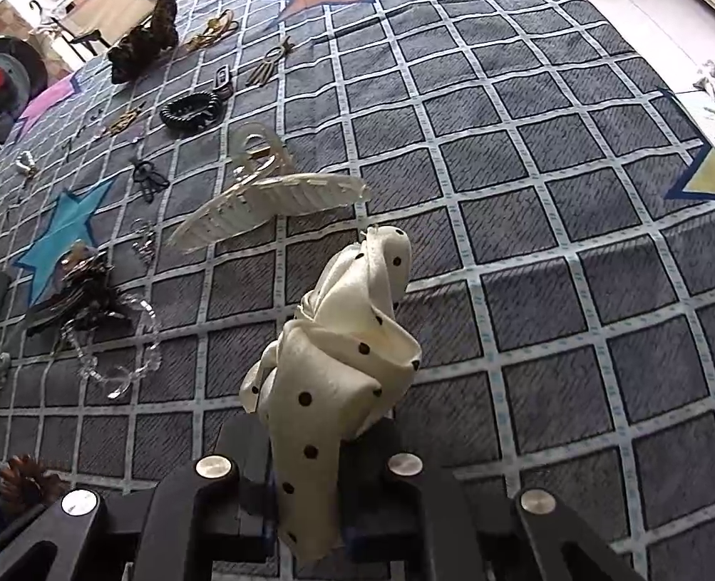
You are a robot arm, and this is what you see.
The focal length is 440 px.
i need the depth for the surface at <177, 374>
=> 7.8 inches.
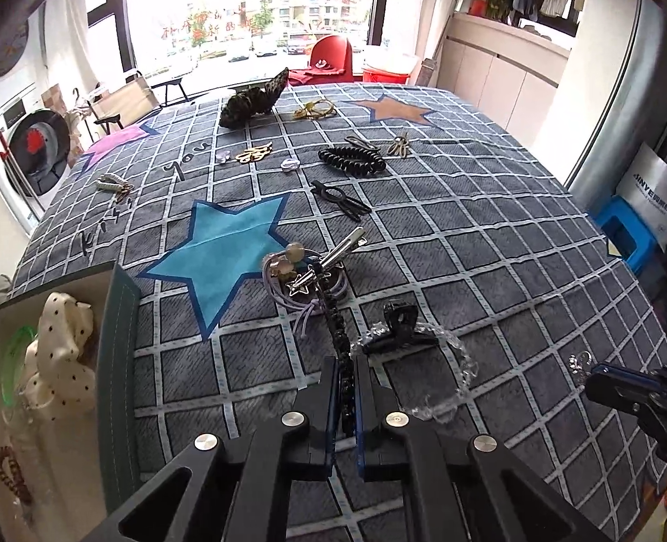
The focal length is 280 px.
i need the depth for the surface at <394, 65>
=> 58.4 inches.
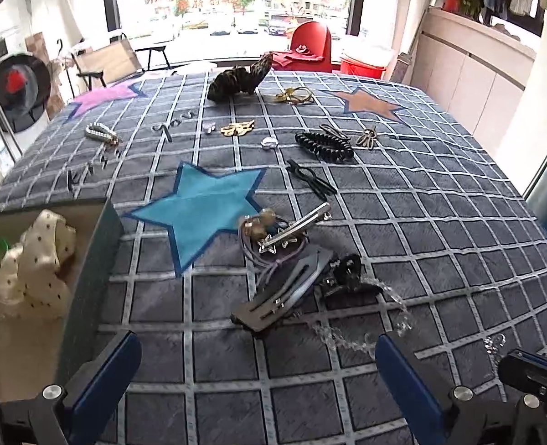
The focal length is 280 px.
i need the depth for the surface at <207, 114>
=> 13.9 inches.
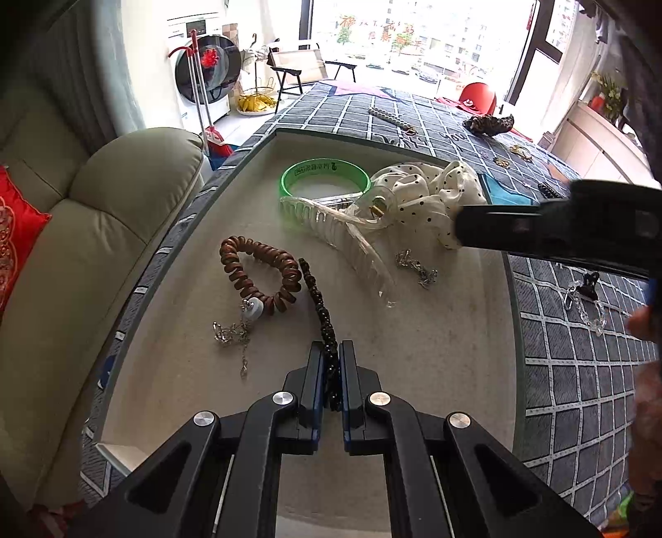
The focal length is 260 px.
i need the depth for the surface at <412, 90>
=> 62.3 inches.
